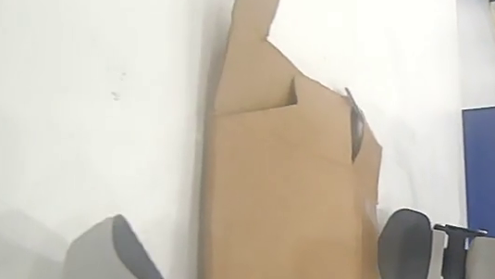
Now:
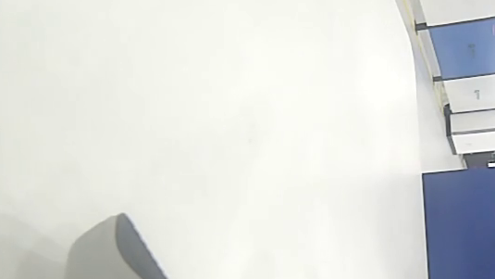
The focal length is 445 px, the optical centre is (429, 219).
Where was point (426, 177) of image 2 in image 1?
[466, 114]
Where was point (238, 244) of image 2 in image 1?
hidden
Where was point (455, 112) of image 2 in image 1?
out of view
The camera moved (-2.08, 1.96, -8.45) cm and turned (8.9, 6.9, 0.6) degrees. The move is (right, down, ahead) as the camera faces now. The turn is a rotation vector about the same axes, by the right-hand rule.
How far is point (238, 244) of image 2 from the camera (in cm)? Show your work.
Match in image 1: hidden, so can't triangulate
Estimated depth ~ 19.3 cm
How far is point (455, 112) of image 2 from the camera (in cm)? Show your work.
Match in image 1: out of view, so can't triangulate
Estimated depth ~ 658.6 cm
